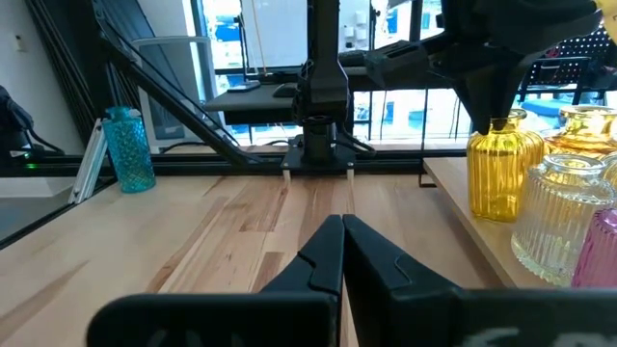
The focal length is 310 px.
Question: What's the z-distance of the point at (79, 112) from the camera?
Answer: Maybe 2.674 m.

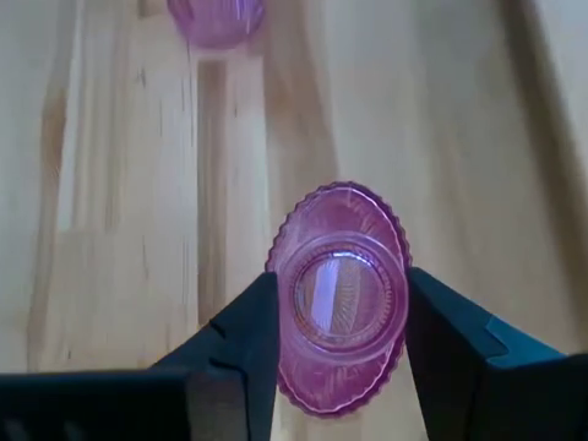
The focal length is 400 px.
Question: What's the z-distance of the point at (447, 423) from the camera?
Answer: Maybe 0.073 m.

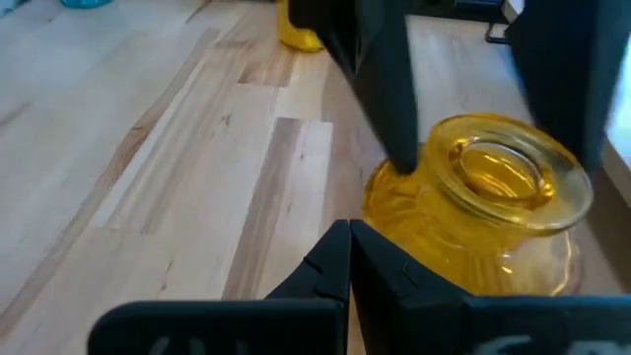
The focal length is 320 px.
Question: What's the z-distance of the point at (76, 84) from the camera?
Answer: Maybe 0.266 m.

